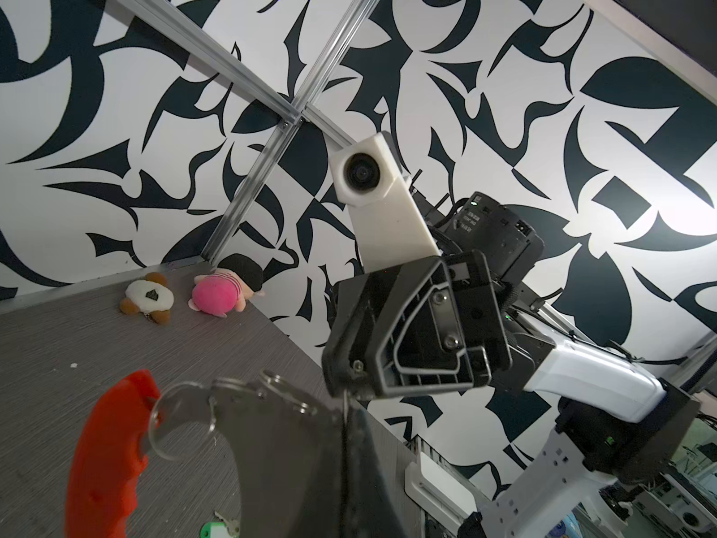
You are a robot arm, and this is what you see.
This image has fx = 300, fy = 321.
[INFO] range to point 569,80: 64 centimeters.
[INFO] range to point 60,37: 28 centimeters.
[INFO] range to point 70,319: 43 centimeters.
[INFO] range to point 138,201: 51 centimeters.
